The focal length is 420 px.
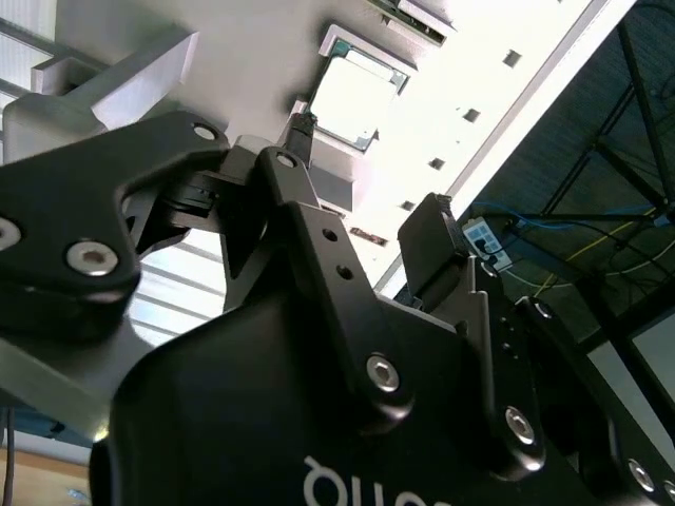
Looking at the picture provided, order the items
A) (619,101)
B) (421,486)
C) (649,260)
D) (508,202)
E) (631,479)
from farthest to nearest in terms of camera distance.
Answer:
(649,260)
(508,202)
(619,101)
(631,479)
(421,486)

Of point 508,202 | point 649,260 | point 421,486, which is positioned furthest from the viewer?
point 649,260

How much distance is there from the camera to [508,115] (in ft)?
0.884

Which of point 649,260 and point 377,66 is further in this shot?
point 649,260

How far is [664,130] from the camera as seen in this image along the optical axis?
108.9 cm

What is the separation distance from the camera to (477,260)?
128 millimetres

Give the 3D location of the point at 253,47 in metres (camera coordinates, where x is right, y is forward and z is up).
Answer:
(-0.048, 0.244, 0.120)

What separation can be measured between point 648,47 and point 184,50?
1.156m

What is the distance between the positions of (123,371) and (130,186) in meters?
0.035

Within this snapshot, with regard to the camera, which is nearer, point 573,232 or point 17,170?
point 17,170

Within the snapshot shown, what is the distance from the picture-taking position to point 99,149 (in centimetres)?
8.3

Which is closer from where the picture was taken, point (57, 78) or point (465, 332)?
point (465, 332)

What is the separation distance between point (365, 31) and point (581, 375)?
0.210 metres

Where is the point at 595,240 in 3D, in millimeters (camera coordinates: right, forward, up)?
(817, 1301, 33)

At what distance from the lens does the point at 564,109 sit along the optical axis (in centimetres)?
105.4

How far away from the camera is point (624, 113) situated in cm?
104.7

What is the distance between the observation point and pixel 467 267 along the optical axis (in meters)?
0.127

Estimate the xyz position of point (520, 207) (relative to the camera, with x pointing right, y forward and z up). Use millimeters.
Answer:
(551, 1240, 132)

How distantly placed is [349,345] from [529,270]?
1.491 meters

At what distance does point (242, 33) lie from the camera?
239 millimetres

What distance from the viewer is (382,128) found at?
274mm

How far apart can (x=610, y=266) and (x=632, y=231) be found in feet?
0.483

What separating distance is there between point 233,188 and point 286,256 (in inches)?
1.04
